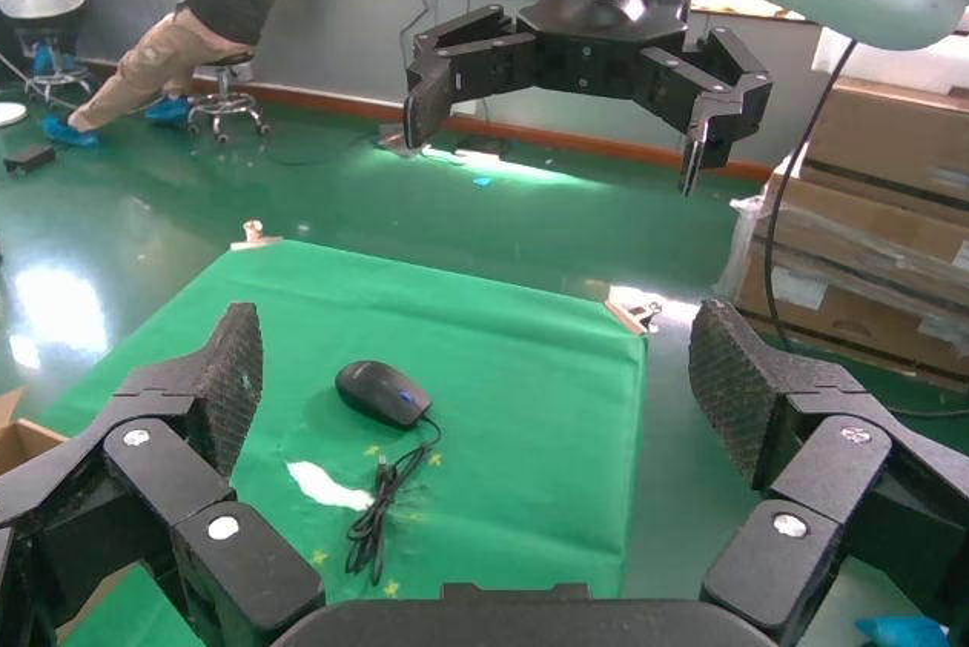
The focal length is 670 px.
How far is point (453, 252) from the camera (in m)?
2.504
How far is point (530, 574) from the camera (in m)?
0.553
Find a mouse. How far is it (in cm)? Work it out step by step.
Pixel: (383, 392)
Endpoints: (340, 371), (428, 415)
Size in pixels = √((428 - 340)² + (415 - 371)²) = 98 px
Physical size ≈ 10.3 cm
Depth = focal length × physical size / size in pixels = 670 × 10.3 / 98 = 70.4 cm
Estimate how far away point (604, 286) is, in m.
2.338
